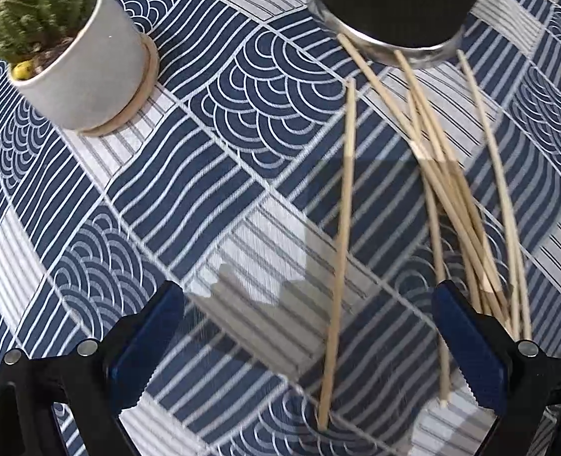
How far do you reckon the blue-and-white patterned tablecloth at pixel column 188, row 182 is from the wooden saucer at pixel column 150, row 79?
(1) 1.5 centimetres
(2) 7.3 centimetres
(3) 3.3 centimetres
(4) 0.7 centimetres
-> 2
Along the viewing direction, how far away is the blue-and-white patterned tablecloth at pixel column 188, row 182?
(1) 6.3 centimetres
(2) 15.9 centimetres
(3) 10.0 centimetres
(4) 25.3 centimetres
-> 2
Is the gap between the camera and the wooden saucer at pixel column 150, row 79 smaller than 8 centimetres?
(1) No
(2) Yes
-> 1
